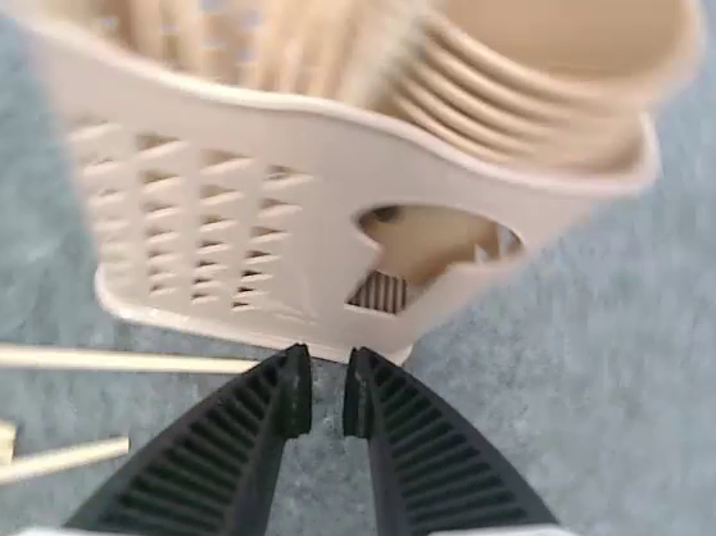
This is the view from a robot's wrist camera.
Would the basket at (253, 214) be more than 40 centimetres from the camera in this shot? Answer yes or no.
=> No
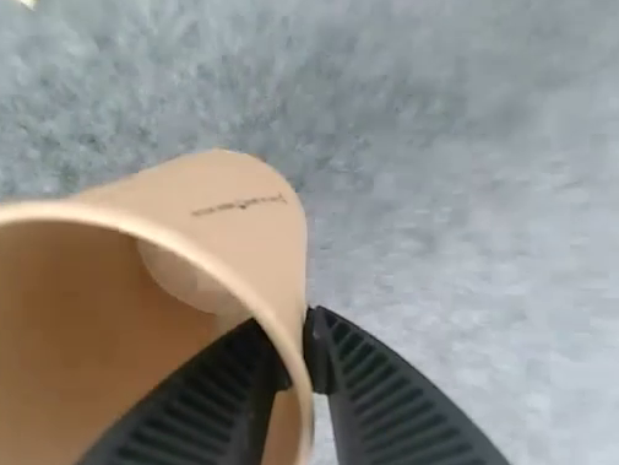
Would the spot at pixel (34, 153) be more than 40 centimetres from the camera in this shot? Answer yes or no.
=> No
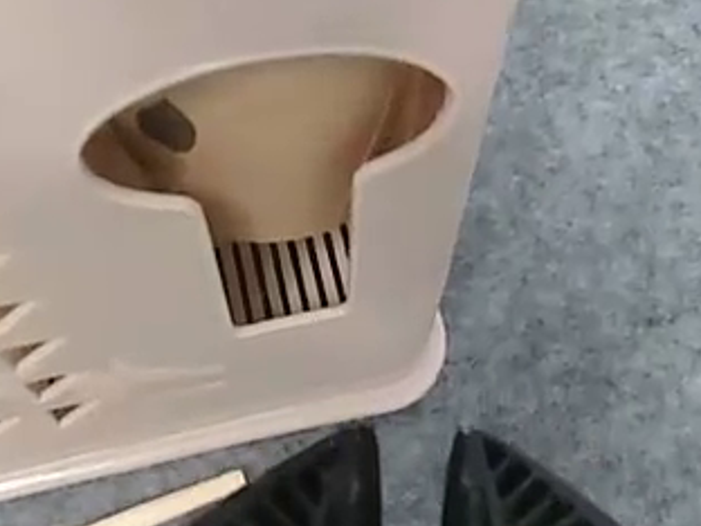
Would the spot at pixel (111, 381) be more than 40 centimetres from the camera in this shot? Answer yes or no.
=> No
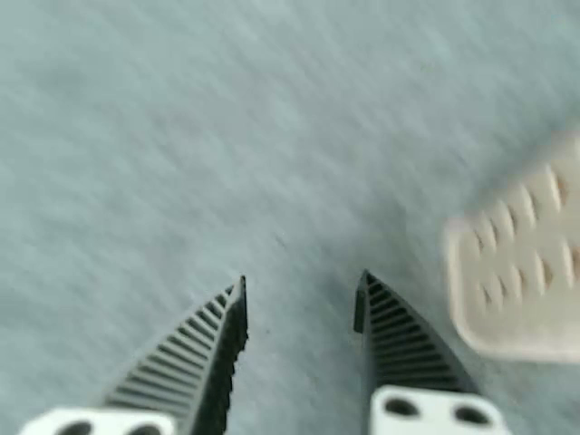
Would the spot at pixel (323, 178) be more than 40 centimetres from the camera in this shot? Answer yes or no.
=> No
